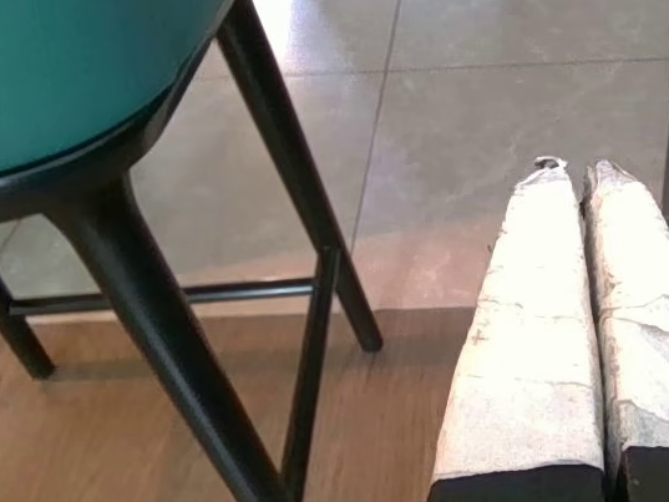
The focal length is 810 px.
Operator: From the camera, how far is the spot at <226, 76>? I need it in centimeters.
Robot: Approximately 156.5 cm.
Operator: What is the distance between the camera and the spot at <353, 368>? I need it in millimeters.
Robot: Approximately 993 mm.
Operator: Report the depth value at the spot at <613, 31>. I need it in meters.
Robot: Approximately 1.485 m.
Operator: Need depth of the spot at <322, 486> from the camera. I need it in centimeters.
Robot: Approximately 88.8 cm.
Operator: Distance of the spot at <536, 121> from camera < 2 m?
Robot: Yes.
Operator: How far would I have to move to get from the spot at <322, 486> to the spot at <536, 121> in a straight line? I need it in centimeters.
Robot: Approximately 72.1 cm.
